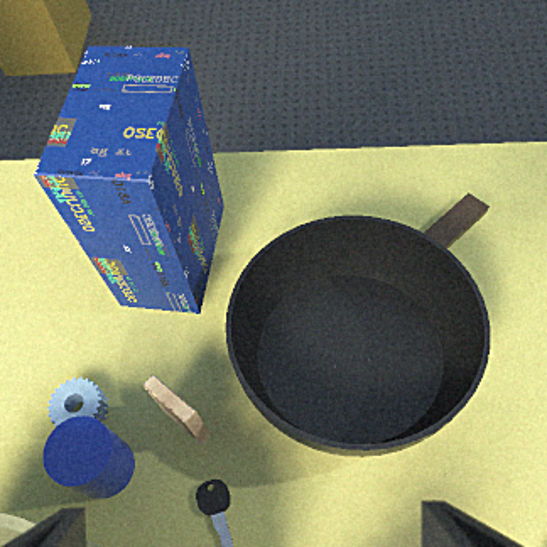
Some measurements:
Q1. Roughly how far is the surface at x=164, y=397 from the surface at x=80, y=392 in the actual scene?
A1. 73 mm

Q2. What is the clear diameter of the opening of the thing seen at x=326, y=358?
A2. 133 mm

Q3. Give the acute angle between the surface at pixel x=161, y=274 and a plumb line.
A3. 0°

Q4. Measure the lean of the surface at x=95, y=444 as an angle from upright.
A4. 90°

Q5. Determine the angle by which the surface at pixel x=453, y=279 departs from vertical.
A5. 5°

